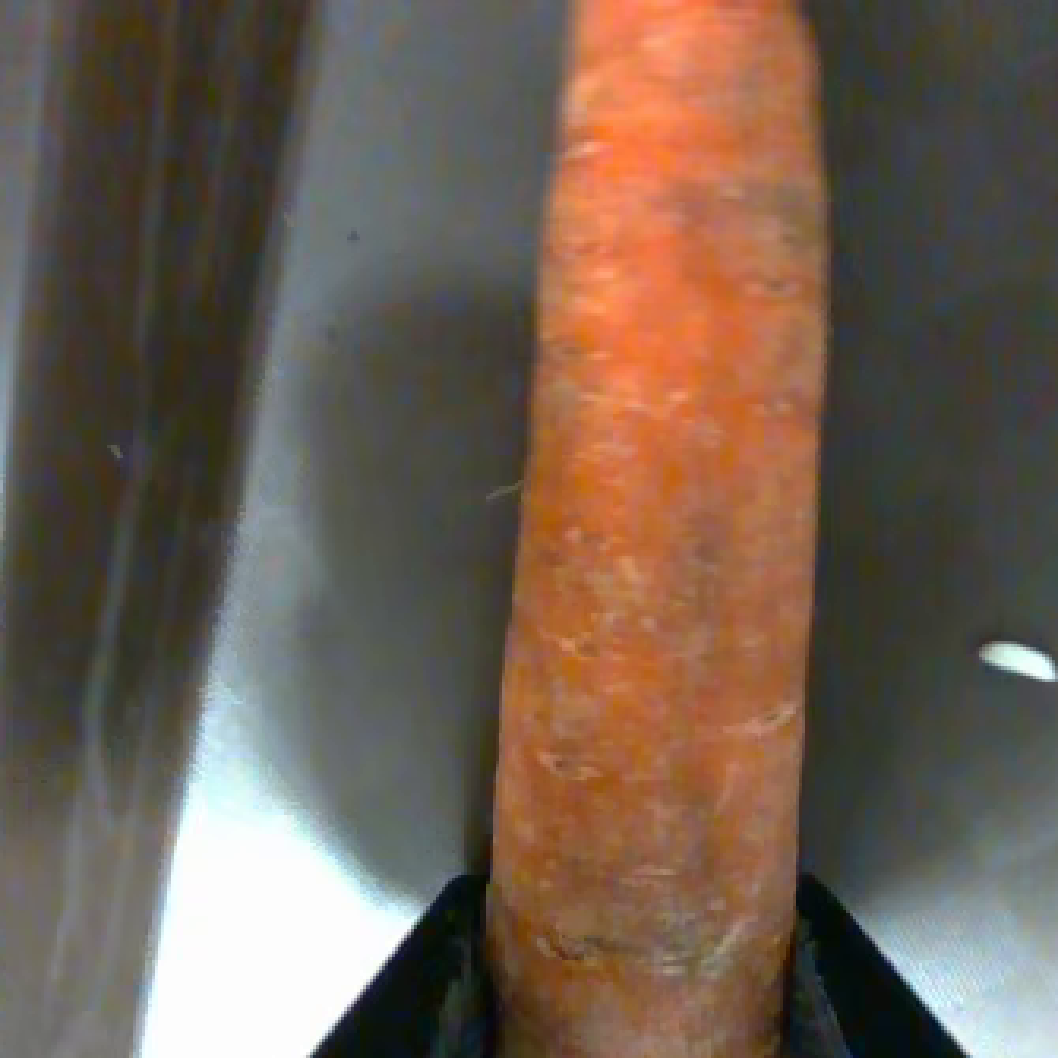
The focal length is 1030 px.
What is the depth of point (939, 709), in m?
0.090
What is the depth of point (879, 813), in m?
0.093
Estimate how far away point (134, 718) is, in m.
0.086
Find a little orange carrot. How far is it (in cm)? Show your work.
Position in the image: (661, 570)
Edge pixels: (517, 561), (813, 577)
Apparent span = √((813 − 517)² + (577 − 561)²) = 296 px
Physical span ≈ 2.3 cm
Distance = focal length × physical span ÷ apparent span = 1030 × 2.3 ÷ 296 = 8.0 cm
